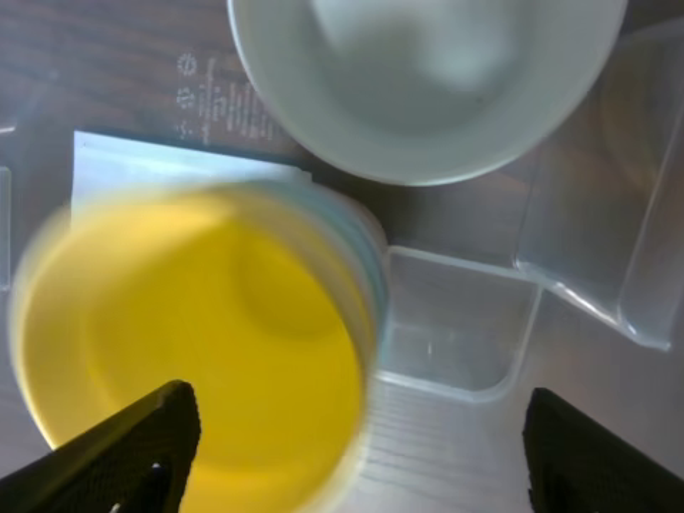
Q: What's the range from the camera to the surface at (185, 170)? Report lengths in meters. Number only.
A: 0.229
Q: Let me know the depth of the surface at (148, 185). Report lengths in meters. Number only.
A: 0.234
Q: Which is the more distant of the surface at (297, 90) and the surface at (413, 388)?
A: surface at (413, 388)
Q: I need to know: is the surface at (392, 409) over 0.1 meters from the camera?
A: yes
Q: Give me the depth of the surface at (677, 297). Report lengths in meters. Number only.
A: 0.212
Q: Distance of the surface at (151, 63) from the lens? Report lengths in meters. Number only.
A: 0.220
